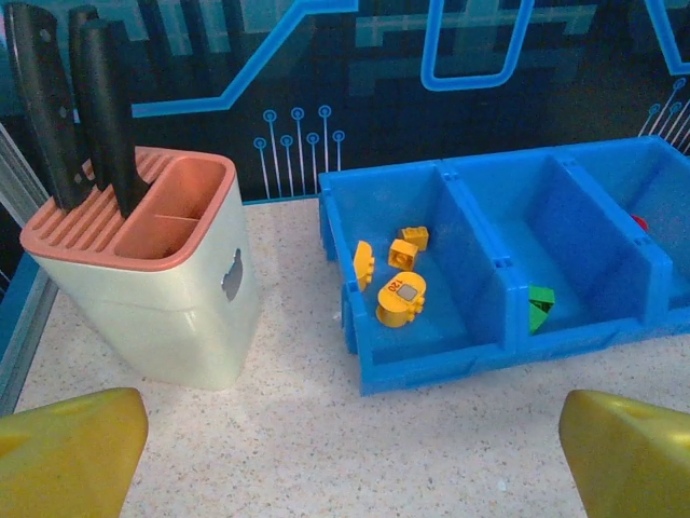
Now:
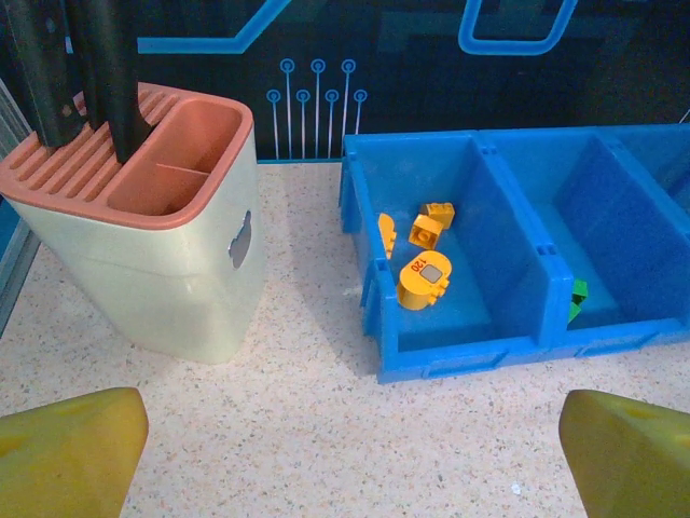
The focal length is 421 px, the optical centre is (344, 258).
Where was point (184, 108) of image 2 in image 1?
[176, 166]
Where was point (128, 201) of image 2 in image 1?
[132, 248]
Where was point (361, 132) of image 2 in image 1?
[342, 168]
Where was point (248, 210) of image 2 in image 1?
[238, 248]
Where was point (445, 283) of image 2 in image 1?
[421, 300]
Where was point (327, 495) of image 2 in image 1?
[326, 503]
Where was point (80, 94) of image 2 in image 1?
[88, 161]
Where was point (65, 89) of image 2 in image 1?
[76, 161]
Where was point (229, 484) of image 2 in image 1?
[235, 498]
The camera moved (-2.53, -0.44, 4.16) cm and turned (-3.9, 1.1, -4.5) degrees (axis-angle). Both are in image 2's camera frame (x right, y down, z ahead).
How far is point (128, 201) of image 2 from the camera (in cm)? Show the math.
Match in image 1: (132, 248)
Lens distortion: small
With the camera's turn undone = (132, 248) rotated by (3.9, -1.1, 4.5) degrees = (123, 202)
Shift in x = 123 - 128 = -5 px, too small to triangulate
Estimated depth ≈ 26.1 cm
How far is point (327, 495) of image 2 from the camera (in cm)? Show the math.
Match in image 1: (326, 503)
Lens distortion: small
With the camera's turn undone = (326, 503) rotated by (3.9, -1.1, 4.5) degrees = (301, 464)
Shift in y = 464 - 495 = -31 px
Pixels from centre = 464 - 258 = 206 px
Depth = (focal length × move down - pixels from centre × move ahead) / shift = (421 × (-0.44) - 206 × 4.16) / (-31) = (-185.24 - 856.96) / (-31) = -1042.2 / (-31) = 33.6 cm
